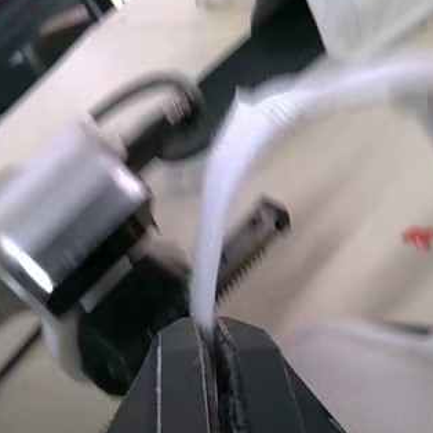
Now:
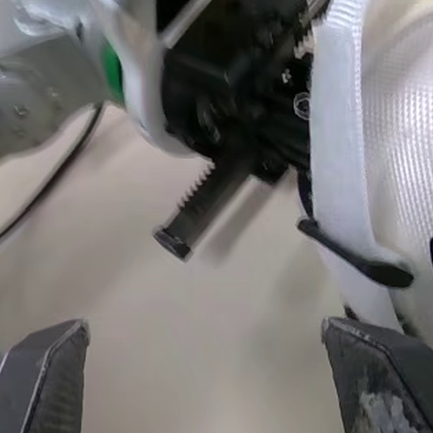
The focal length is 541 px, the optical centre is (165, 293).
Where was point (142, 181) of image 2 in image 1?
hidden
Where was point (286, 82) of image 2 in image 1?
hidden
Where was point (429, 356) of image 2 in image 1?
on the gripper
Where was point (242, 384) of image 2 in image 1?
out of view
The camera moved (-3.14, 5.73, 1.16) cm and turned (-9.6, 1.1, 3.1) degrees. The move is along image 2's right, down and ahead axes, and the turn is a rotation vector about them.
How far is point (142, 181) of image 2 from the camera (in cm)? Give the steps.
Match in image 1: hidden, so can't triangulate
Depth ~ 27.8 cm
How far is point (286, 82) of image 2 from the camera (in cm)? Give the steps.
Match in image 1: hidden, so can't triangulate
Depth ~ 16.6 cm
